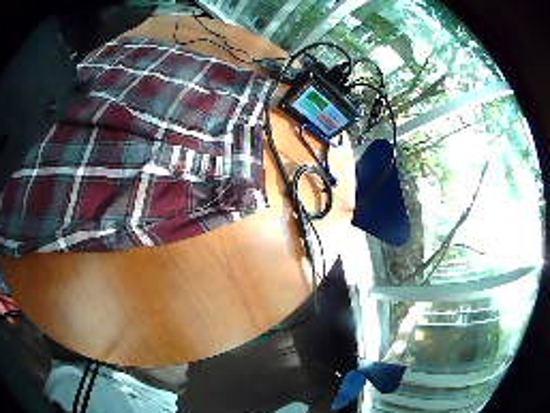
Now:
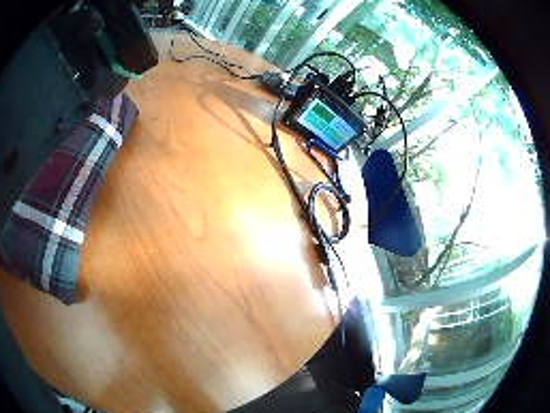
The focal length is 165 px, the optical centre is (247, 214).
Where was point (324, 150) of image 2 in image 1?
[316, 135]
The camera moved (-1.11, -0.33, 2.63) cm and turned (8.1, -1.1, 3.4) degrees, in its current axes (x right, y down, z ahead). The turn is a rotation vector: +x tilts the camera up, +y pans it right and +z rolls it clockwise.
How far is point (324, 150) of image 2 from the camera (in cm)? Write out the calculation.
Match in image 1: (316, 135)
Lens distortion: too large to triangulate
Depth by eye ≈ 29.8 cm
